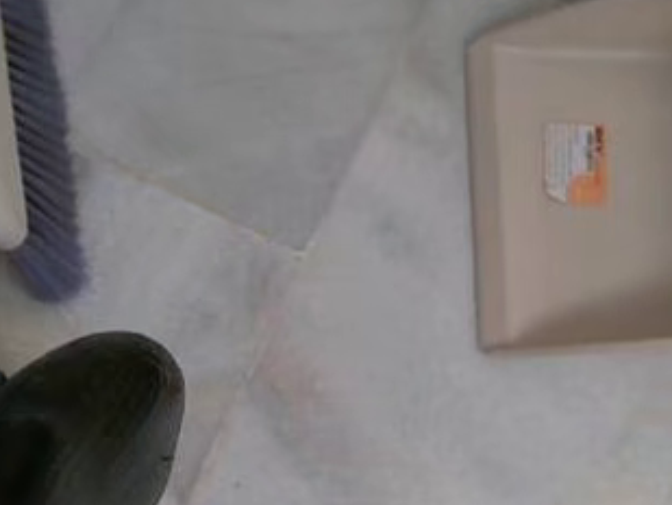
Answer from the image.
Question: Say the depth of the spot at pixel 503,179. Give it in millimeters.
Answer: 685 millimeters

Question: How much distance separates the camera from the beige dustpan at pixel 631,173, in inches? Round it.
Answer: 27 inches

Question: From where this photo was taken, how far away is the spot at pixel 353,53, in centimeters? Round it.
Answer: 72 centimeters

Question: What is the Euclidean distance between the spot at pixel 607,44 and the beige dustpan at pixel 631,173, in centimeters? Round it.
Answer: 10 centimeters

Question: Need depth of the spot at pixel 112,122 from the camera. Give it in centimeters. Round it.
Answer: 72 centimeters

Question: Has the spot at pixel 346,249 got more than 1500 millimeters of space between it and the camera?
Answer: Nope

